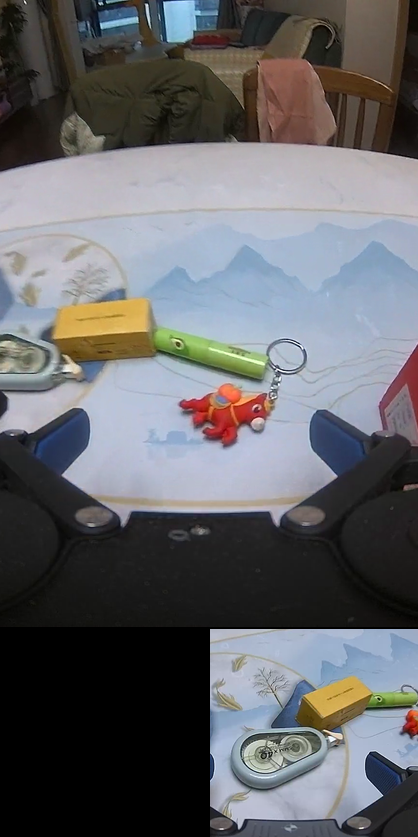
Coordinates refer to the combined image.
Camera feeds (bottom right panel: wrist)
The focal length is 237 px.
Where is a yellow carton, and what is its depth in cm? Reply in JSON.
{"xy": [333, 702], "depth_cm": 21.4}
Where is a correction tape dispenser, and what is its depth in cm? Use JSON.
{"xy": [278, 759], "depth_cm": 18.5}
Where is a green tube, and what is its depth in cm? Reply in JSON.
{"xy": [393, 699], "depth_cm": 25.5}
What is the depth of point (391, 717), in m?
0.26
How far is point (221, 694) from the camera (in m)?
0.24
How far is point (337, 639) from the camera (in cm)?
36.2
